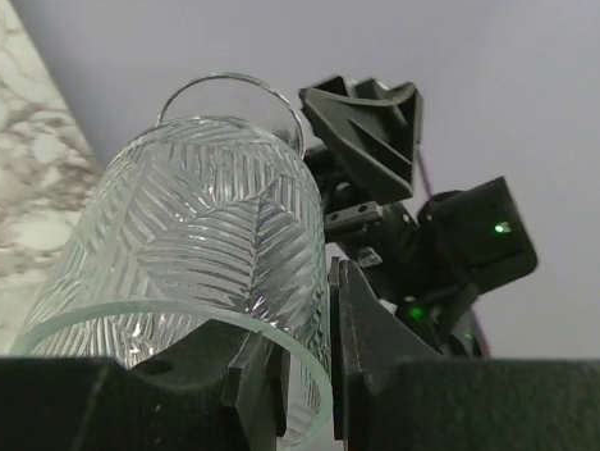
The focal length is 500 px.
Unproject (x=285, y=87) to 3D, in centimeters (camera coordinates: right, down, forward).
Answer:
(-1.9, -18.7, 67.8)

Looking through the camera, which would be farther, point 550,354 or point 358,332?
point 550,354

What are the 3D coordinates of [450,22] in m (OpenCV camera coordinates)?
(0.177, -0.239, 0.569)

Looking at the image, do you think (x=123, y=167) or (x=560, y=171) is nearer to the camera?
(x=123, y=167)

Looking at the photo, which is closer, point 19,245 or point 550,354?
point 19,245

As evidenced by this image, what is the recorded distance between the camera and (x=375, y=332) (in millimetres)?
89

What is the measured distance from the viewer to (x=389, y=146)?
0.281 metres

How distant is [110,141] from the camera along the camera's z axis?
79.0 centimetres

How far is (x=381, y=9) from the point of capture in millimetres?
598

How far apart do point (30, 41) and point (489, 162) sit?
0.662m

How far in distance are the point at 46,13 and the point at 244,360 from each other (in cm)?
84.4

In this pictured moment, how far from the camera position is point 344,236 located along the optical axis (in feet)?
1.021

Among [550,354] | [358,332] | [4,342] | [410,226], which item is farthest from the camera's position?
[550,354]

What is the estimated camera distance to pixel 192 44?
2.299 feet

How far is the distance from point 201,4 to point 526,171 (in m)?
0.480

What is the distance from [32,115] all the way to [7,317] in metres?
0.279

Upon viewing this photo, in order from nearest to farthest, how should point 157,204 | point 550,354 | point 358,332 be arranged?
point 358,332
point 157,204
point 550,354

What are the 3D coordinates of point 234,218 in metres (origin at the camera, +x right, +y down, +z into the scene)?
(-0.015, -0.002, 0.116)

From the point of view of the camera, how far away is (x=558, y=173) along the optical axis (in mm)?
584

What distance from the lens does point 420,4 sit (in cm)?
57.8

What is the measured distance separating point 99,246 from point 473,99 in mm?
565

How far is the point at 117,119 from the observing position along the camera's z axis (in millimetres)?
776

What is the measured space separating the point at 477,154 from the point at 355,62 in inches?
7.64
